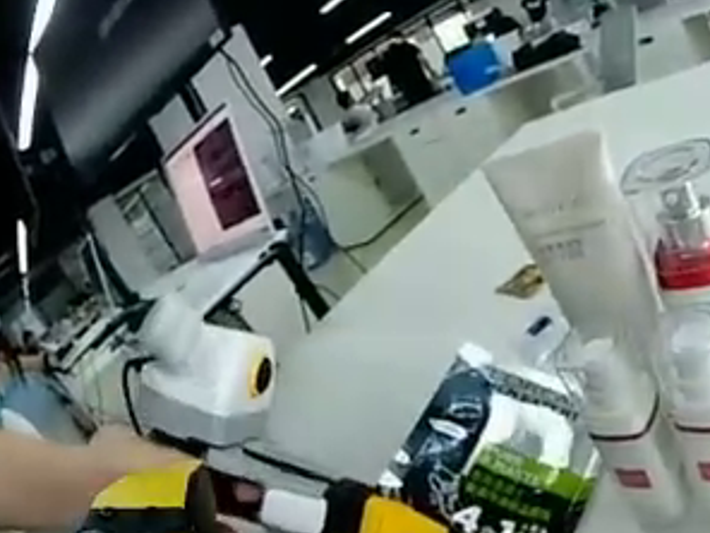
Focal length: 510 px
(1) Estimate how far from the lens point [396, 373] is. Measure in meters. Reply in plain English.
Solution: Measured from the camera, point [396, 373] is 0.517 metres away.
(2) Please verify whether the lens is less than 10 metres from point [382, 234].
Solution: yes
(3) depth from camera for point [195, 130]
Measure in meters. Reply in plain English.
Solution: Judging by eye, point [195, 130] is 0.909 metres from the camera.
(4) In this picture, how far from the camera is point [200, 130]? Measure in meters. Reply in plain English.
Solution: Point [200, 130] has a depth from the camera of 0.897 metres.
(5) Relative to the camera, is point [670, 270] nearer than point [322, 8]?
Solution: yes
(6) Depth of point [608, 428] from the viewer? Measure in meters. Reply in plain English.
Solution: The estimated depth of point [608, 428] from the camera is 0.176 metres.
